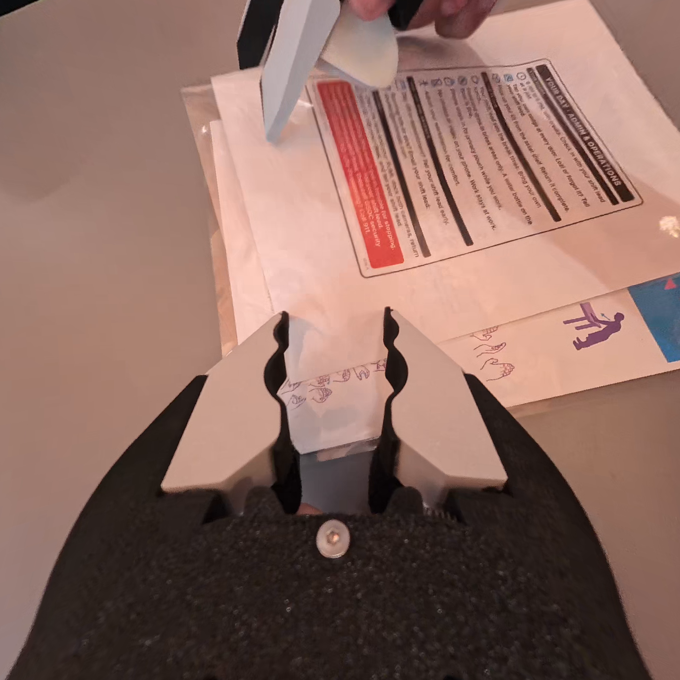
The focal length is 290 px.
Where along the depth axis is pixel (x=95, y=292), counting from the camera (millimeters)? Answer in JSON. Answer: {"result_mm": 160}
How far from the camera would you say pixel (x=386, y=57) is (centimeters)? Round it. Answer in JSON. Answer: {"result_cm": 14}
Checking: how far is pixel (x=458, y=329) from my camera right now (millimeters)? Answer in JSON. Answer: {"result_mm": 154}
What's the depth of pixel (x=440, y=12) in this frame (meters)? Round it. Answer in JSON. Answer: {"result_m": 0.17}
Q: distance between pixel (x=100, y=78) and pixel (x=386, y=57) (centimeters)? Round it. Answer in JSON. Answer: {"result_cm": 21}
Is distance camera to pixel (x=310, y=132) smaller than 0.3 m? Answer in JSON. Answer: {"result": true}
